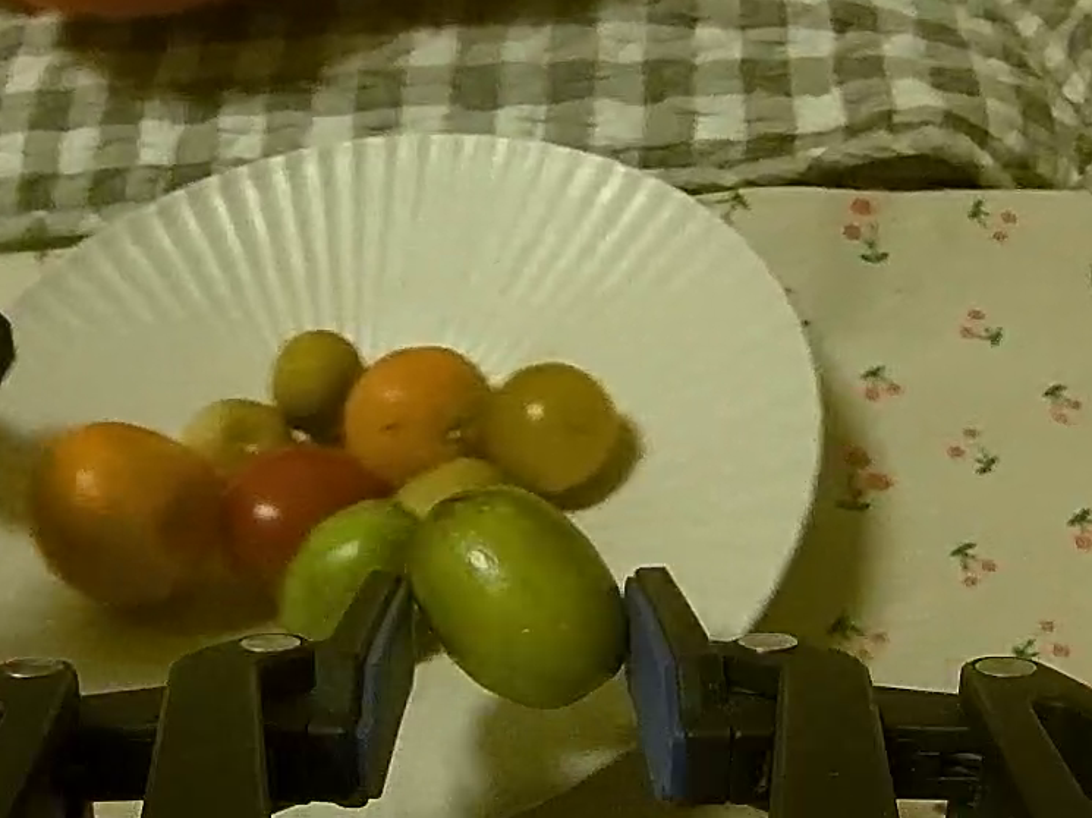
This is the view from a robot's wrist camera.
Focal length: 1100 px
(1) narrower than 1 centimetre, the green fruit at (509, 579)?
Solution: no
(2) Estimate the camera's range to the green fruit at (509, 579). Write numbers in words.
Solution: thirteen centimetres
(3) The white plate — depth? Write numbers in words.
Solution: twenty-nine centimetres
